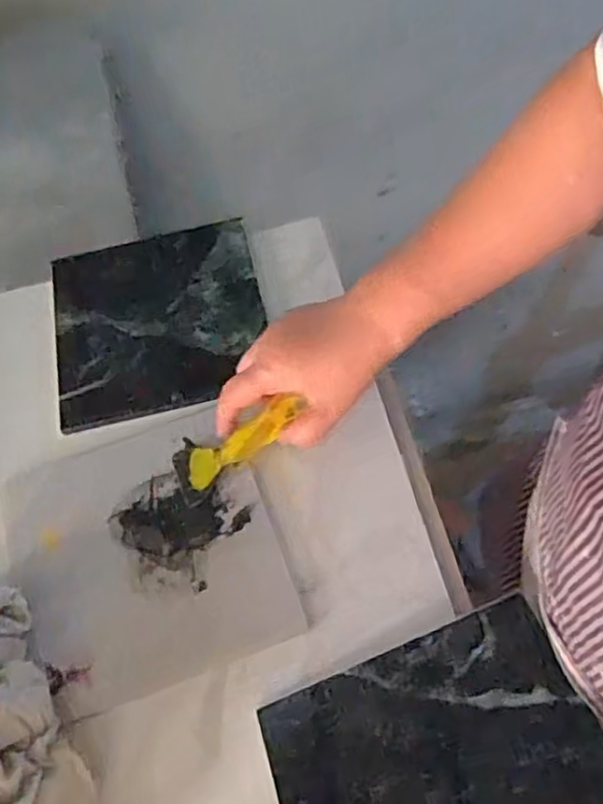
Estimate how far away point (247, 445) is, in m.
0.53
